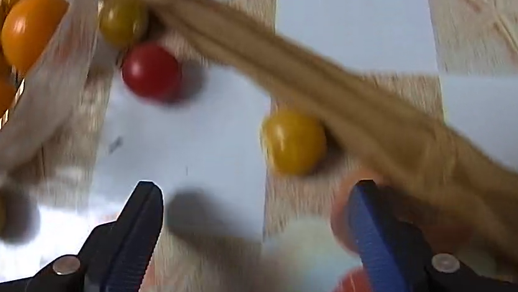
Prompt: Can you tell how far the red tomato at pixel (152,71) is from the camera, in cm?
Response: 13.4 centimetres

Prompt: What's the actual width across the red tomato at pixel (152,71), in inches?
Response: 0.9 inches

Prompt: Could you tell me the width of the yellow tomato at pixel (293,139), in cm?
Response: 2.2 centimetres

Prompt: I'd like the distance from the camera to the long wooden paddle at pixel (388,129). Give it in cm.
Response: 12.3 centimetres

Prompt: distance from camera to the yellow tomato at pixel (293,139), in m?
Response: 0.117 metres

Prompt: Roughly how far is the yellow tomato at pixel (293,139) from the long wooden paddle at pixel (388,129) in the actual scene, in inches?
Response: 1.3 inches

